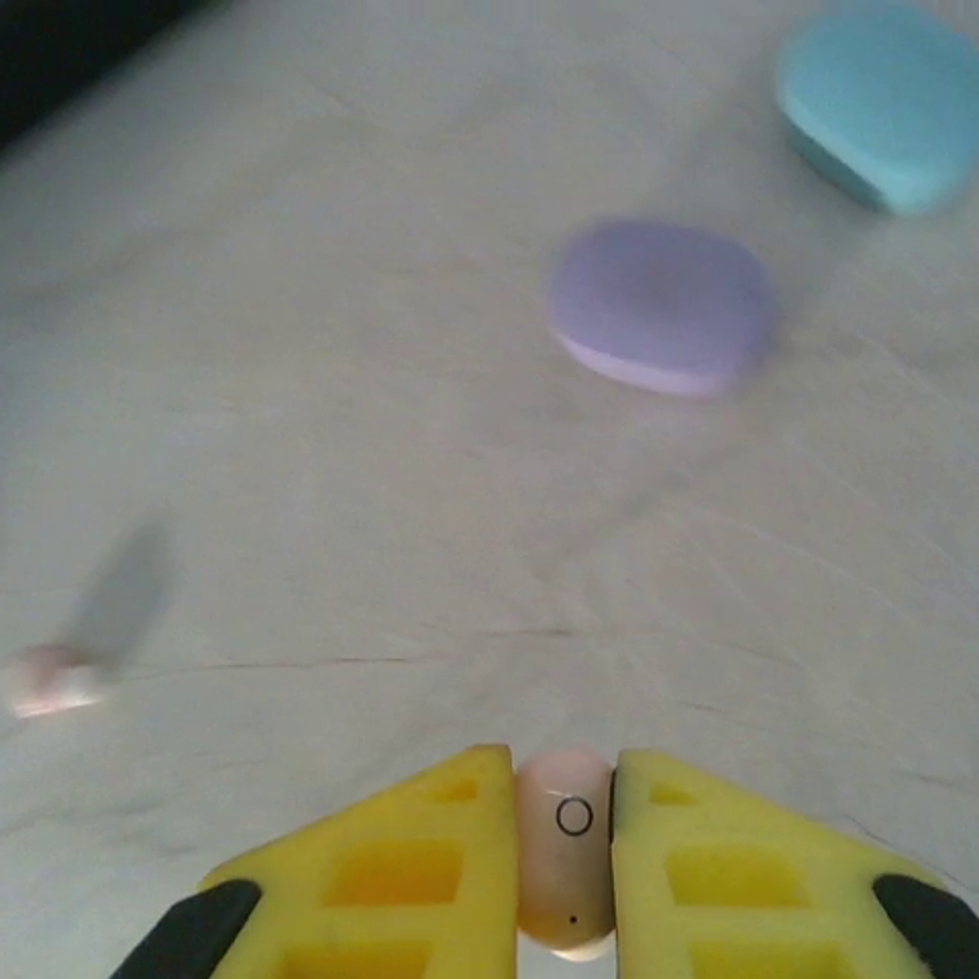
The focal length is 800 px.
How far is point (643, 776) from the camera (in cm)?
8.2
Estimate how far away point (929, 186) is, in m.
0.204
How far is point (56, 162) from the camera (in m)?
0.298
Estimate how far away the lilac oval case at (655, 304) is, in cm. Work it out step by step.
Real span: about 5.8 cm
Opposite edges: (554, 279), (772, 334)
Span in the image = sqrt((772 - 554)^2 + (334 - 279)^2) = 225 px
Distance = focal length * real span / span in the image = 800 * 5.8 / 225 = 20.6 cm
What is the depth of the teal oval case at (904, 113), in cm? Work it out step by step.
Real span: about 6.0 cm
Opposite edges: (791, 38), (978, 162)
Span in the image = sqrt((978 - 791)^2 + (162 - 38)^2) = 224 px
Distance = focal length * real span / span in the image = 800 * 6.0 / 224 = 21.4 cm
